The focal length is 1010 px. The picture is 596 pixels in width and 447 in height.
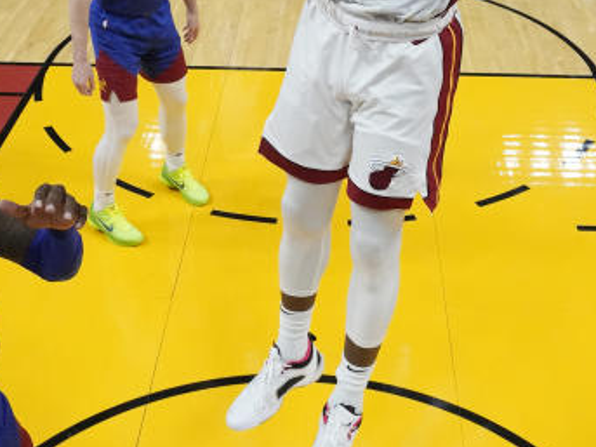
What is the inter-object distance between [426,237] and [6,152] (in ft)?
7.32

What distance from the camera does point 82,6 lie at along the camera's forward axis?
3.90m

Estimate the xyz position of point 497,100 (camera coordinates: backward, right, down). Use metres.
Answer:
(-5.84, 1.16, -0.72)

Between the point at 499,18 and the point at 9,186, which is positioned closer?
the point at 9,186

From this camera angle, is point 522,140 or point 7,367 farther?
point 522,140

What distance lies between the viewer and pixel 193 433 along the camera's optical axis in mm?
3610

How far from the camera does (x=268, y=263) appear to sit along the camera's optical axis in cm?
449

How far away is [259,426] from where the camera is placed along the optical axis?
3666 millimetres

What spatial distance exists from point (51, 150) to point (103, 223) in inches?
36.4

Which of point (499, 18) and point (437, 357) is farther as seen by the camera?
point (499, 18)

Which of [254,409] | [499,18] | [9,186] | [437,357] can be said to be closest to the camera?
[254,409]

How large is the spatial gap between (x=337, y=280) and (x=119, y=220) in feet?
3.35

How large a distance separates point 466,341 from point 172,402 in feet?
3.87

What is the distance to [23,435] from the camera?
269cm

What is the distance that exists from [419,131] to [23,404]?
1872 mm

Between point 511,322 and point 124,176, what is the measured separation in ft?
6.75

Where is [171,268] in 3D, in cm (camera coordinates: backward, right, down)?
(-442, -55, 19)

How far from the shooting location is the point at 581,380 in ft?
12.8

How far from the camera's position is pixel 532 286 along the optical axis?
14.3 ft

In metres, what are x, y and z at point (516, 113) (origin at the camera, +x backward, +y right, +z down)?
(-5.68, 1.24, -0.62)

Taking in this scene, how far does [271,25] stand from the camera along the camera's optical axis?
6.72 metres

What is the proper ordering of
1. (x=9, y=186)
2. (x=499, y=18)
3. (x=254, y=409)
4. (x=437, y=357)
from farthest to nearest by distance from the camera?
(x=499, y=18)
(x=9, y=186)
(x=437, y=357)
(x=254, y=409)

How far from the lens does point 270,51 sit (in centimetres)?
637
